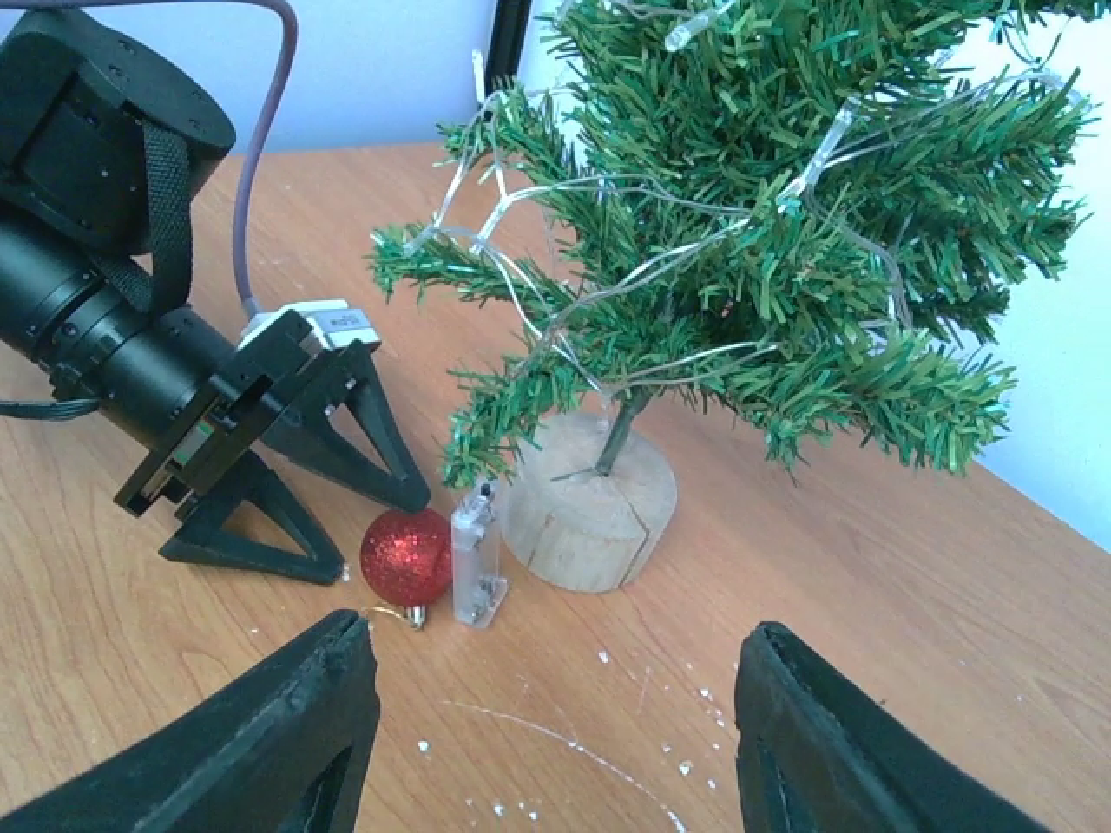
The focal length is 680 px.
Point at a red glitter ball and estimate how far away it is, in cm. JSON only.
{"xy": [407, 547], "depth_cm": 31.8}
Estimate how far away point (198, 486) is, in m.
0.274
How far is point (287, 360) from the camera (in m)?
0.280
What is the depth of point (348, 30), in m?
0.710
